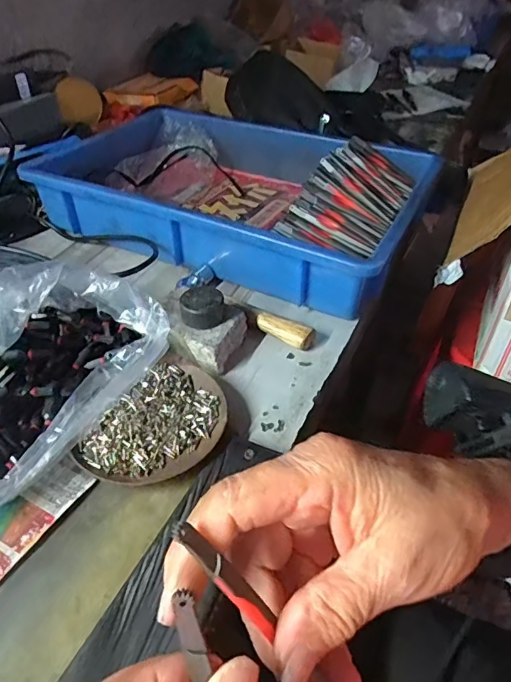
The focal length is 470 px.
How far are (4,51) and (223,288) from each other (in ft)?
1.735

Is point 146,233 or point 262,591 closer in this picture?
point 262,591

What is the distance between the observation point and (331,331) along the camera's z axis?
1.492ft

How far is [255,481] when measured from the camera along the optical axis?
166 millimetres

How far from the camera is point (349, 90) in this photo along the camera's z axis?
2.940 feet

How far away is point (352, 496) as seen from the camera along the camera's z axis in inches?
6.67

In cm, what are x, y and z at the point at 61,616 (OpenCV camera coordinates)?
(-10.9, 15.5, 26.7)

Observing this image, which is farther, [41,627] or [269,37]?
[269,37]

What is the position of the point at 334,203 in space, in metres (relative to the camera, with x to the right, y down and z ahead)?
(0.086, -0.150, 0.520)

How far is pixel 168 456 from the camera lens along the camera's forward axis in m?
0.334

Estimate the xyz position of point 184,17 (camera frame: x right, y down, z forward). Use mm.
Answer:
(-153, -700, 1025)

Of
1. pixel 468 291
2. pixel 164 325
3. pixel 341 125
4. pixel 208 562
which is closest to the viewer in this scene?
pixel 208 562

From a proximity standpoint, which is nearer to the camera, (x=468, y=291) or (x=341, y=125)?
(x=341, y=125)

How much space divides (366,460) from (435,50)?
61.71 inches

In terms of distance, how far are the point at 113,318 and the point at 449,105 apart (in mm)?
948

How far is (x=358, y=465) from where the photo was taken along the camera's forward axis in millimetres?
171

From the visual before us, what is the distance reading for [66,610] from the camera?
0.883 feet

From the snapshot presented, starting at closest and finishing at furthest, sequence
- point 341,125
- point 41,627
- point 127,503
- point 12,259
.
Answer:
point 41,627 < point 127,503 < point 12,259 < point 341,125

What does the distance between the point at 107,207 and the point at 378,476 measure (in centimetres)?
45.5

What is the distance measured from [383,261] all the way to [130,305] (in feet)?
0.730

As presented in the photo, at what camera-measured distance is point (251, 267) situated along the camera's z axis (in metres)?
0.487

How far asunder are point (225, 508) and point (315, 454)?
0.123ft

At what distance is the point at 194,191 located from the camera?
66.9 centimetres
